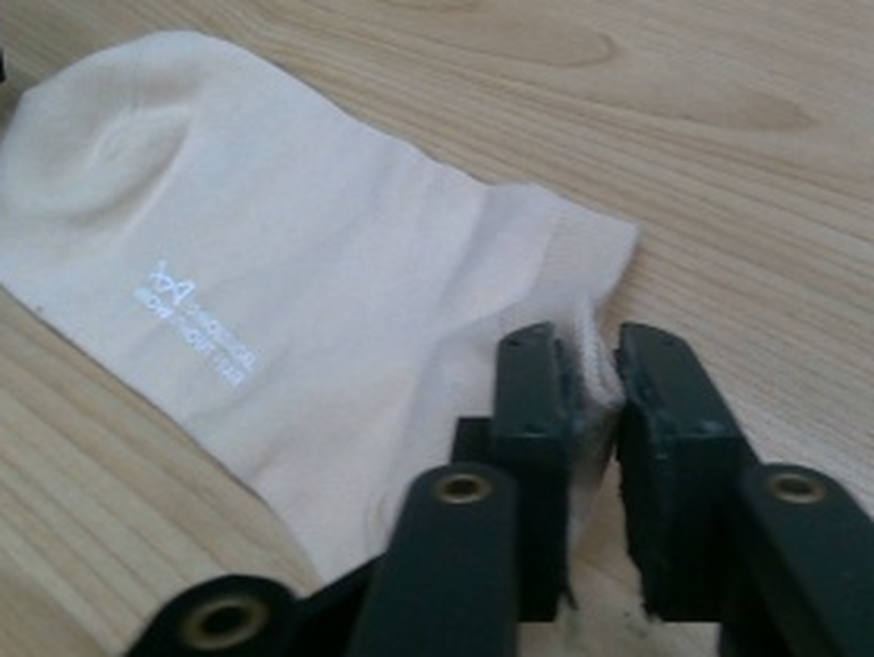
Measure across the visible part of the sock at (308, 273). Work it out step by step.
True size ≈ 8.6 cm
Edge pixels: (224, 460), (373, 131)
Size in pixels = sqrt((373 - 224)^2 + (460 - 131)^2) = 361 px
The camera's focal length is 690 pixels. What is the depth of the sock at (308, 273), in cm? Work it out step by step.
Distance = focal length * true size / size in pixels = 690 * 8.6 / 361 = 16.4 cm
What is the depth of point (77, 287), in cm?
16.4
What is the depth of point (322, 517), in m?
0.132
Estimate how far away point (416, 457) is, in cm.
12.3
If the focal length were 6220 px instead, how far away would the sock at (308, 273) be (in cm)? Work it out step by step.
Distance = focal length * true size / size in pixels = 6220 * 8.6 / 361 = 148.2 cm
